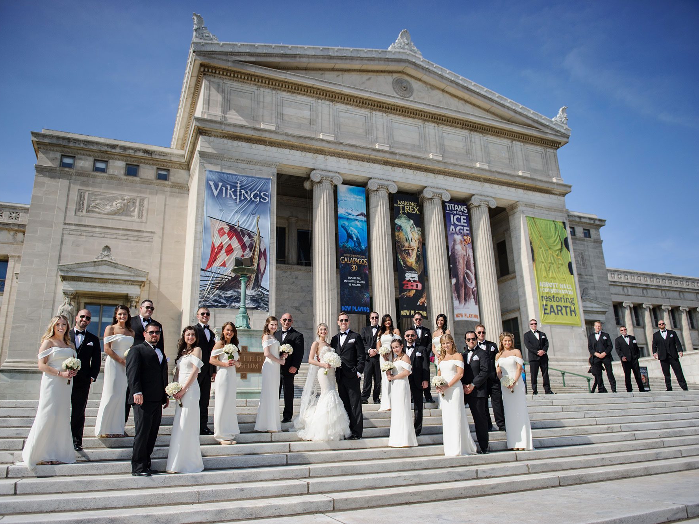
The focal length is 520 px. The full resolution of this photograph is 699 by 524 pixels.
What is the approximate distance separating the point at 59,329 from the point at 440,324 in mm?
7133

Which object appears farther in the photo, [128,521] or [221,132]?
[221,132]

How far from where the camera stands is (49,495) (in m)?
6.00

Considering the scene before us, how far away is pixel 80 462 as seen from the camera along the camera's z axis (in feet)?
23.2

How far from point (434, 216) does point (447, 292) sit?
3745 mm

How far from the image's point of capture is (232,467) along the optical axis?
24.2 ft

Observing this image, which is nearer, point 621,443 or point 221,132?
point 621,443

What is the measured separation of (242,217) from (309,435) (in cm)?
1417

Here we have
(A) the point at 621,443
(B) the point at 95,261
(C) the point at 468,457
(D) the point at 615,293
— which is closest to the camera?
(C) the point at 468,457

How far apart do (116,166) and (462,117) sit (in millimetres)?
17109

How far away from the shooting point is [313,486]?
6719 millimetres

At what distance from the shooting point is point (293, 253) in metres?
26.6

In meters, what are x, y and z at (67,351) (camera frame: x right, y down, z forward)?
(-4.02, 1.27, 7.34)

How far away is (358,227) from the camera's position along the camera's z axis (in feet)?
76.4

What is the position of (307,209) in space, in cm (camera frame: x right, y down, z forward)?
(-226, -284, 2800)

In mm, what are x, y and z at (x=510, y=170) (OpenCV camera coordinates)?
(8654, -4922, 27802)

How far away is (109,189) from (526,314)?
814 inches

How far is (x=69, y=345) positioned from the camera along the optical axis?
7.55 m

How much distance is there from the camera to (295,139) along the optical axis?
75.8 ft

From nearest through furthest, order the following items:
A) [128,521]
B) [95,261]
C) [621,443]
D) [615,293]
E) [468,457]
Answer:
[128,521], [468,457], [621,443], [95,261], [615,293]

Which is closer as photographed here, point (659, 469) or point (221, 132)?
point (659, 469)

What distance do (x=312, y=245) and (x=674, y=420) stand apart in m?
15.8

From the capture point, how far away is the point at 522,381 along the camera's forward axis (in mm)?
9766
